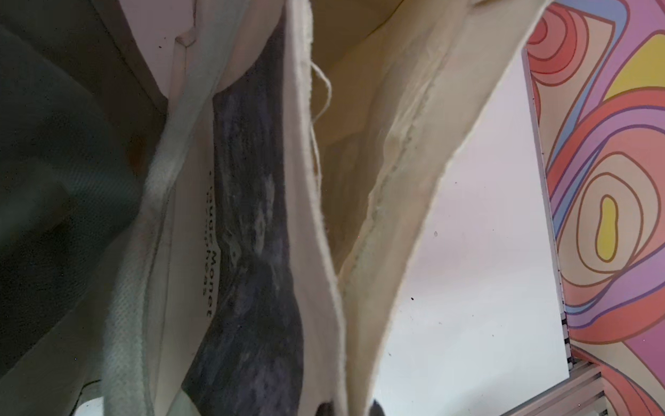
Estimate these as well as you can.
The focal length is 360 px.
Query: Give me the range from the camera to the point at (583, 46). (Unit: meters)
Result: I'd say 0.536m.
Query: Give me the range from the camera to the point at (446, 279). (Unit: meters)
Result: I'd say 0.466m.
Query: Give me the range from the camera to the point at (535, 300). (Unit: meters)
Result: I'd say 0.525m.
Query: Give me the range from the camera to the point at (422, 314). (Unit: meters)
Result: I'd say 0.448m.
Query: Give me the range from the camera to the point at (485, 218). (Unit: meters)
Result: I'd say 0.500m.
